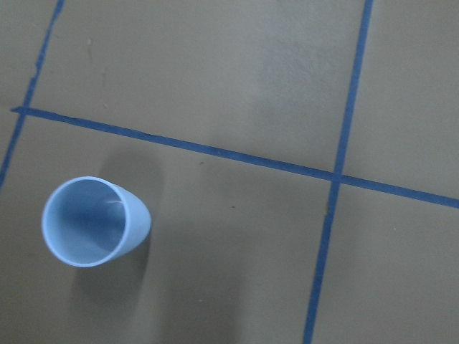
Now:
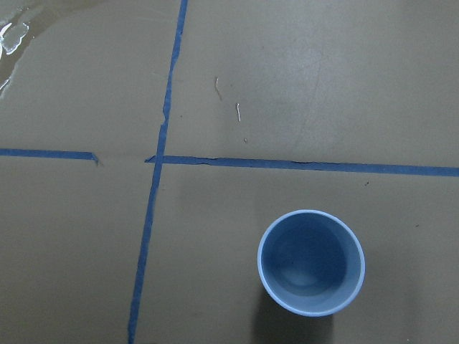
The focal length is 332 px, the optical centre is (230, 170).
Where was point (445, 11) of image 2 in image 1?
[314, 11]
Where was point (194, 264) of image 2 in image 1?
[37, 211]
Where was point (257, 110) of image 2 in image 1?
[122, 79]
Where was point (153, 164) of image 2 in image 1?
[17, 114]
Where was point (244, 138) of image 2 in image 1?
[105, 104]
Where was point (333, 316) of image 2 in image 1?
[144, 270]
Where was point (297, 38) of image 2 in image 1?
[175, 13]
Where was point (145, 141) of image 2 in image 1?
[14, 91]
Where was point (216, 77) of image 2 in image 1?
[92, 39]
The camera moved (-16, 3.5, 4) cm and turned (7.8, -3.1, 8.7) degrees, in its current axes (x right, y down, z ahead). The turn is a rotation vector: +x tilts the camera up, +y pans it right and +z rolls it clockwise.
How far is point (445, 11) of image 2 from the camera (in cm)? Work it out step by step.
Match in image 1: (314, 11)
Lens distortion: small
Corrected for the turn = (314, 11) rotated by (-7.8, 3.1, -8.7) degrees = (307, 50)
Parallax in x = 307 − 445 = -138 px
Pixels from centre = 307 − 230 = 77 px
Depth = (focal length × move right − pixels from centre × move ahead) / parallax = (332 × (-16) − 77 × 4) / (-138) = (-5312 − 308) / (-138) = -5620 / (-138) = 40.7 cm
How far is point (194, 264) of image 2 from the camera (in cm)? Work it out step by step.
Match in image 1: (37, 211)
Lens distortion: small
Corrected for the turn = (37, 211) rotated by (-7.8, 3.1, -8.7) degrees = (66, 284)
Parallax in x = 66 − 194 = -128 px
Pixels from centre = 66 − 230 = -164 px
Depth = (focal length × move right − pixels from centre × move ahead) / parallax = (332 × (-16) − (-164) × 4) / (-128) = (-5312 − (-656)) / (-128) = -4656 / (-128) = 36.4 cm
